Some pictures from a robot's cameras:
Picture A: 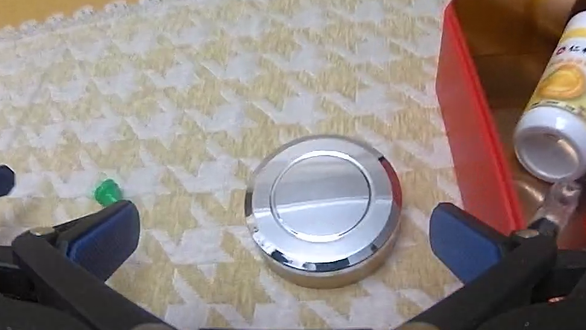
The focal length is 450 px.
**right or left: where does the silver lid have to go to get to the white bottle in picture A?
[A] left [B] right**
[B]

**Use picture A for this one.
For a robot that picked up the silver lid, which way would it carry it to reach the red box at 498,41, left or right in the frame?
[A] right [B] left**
[A]

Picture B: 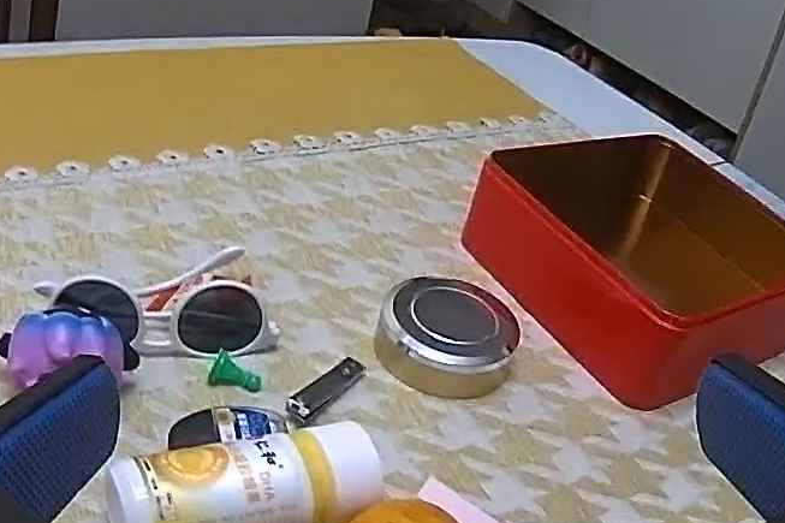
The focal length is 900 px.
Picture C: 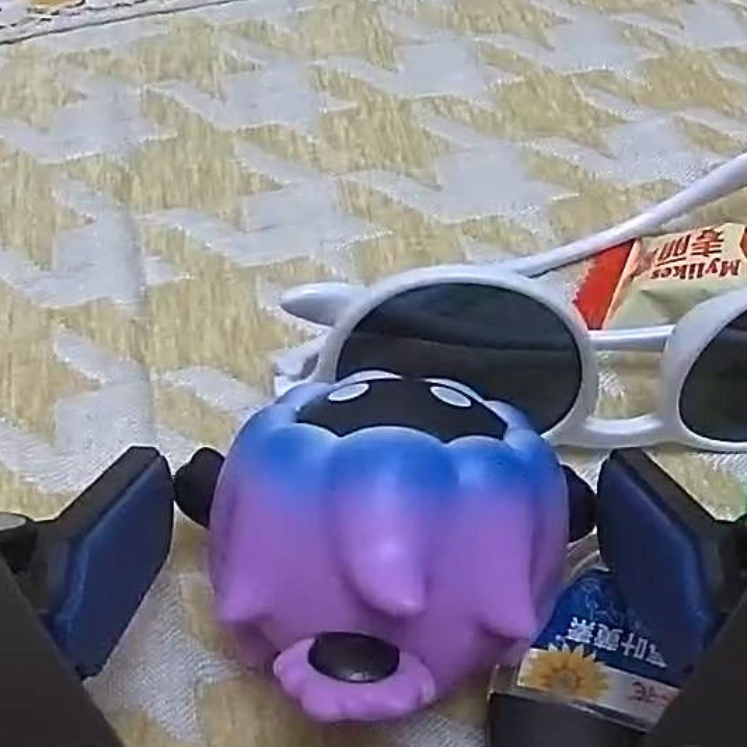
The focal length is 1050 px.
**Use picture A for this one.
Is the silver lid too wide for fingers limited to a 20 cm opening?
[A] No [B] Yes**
[A]

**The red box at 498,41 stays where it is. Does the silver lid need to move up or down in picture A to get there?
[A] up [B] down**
[A]

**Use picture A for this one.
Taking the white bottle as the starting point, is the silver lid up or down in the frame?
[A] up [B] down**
[B]

